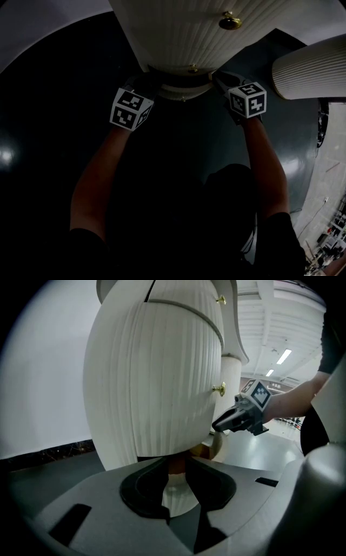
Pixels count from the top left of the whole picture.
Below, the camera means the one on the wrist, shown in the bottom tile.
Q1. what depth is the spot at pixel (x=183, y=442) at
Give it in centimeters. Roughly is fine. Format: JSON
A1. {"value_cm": 14}

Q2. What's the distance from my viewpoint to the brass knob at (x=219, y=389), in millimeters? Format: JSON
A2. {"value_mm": 133}

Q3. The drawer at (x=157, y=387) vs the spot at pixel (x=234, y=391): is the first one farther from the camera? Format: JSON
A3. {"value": false}

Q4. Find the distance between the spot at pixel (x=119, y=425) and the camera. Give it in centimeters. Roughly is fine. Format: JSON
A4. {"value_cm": 10}

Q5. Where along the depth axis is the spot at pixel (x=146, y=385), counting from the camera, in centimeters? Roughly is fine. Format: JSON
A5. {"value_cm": 9}

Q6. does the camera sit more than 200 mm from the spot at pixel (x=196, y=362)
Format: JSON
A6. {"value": false}

